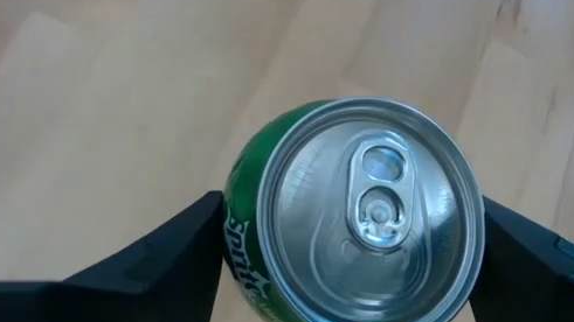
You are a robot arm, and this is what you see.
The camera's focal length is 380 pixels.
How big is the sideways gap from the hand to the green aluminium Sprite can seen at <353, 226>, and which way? right: 0.3 cm
